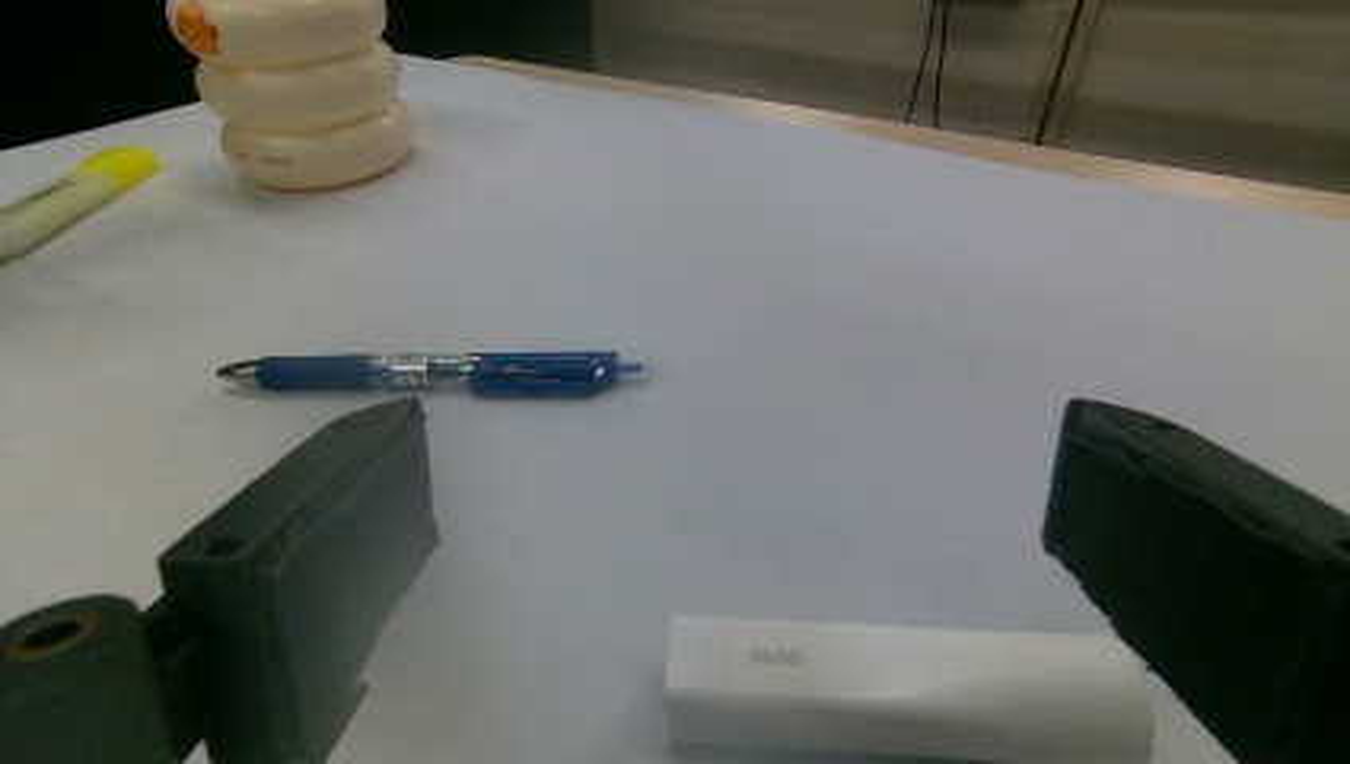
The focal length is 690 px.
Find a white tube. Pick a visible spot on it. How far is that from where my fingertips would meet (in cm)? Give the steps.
Where the fingertips would meet: pixel (728, 421), depth ≈ 11.2 cm
White tube: pixel (975, 695), depth ≈ 12.6 cm
Ahead = object depth - fingertip depth = 12.6 - 11.2 = 1.4 cm
Right of the fingertips ≈ 4.6 cm
Down from the fingertips ≈ 5.1 cm
Total distance = √(ahead² + right² + down²) = √(1.4² + 4.6² + 5.1²) = 7.0 cm
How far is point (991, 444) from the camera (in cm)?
20.8
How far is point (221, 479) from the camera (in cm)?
20.6
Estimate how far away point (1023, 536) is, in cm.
18.0
